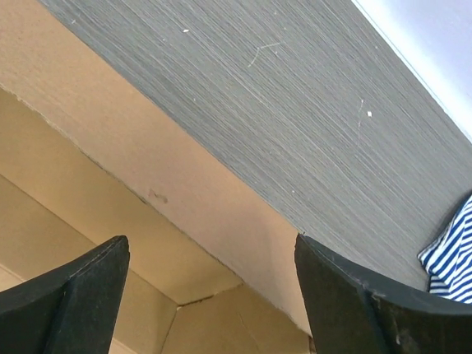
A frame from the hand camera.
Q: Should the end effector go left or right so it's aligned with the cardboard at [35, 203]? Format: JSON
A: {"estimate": "left"}
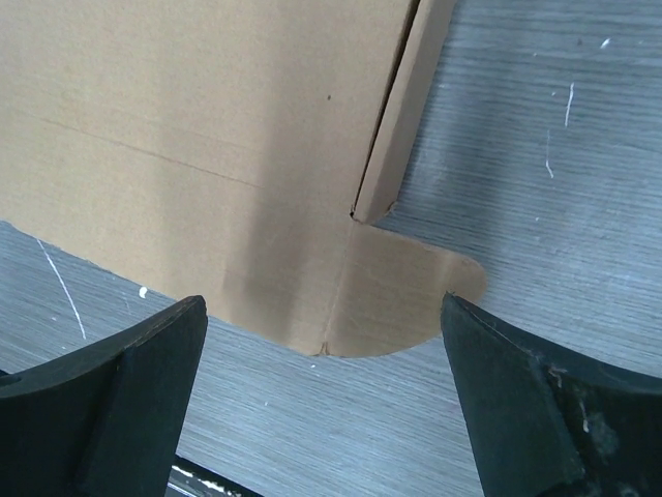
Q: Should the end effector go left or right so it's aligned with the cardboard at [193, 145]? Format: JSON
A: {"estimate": "left"}
